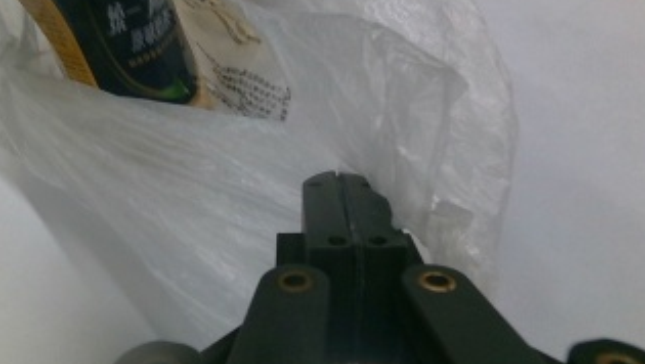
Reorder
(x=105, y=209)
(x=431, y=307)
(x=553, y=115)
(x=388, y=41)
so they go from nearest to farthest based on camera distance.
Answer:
1. (x=431, y=307)
2. (x=388, y=41)
3. (x=105, y=209)
4. (x=553, y=115)

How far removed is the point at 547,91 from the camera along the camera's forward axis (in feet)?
0.827

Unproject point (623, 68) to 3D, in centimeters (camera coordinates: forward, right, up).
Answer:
(26.3, 17.2, 6.5)

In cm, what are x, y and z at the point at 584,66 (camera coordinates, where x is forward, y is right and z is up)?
(26.4, 15.1, 6.7)

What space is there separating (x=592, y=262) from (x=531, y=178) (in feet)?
0.149

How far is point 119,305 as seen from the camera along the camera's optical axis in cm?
17.7

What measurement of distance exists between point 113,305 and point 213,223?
55 mm

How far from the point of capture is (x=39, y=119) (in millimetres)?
185

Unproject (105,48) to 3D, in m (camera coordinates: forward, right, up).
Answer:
(0.154, -0.077, 0.048)

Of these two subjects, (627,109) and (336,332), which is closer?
(336,332)

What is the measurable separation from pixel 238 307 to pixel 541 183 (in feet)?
0.502

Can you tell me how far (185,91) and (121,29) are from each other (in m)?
0.045

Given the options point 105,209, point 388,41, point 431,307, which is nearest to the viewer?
point 431,307

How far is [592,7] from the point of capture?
29.5cm

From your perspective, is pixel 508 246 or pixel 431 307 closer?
pixel 431 307

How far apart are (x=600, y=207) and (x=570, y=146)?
36 mm

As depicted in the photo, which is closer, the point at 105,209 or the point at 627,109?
the point at 105,209

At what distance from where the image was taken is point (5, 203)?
20.3 cm

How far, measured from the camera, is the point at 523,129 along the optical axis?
236 mm

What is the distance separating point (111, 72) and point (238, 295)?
3.85 inches

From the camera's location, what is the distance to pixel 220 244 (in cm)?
17.2

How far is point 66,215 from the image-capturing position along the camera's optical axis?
0.199 metres

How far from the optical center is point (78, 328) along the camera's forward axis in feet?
0.561
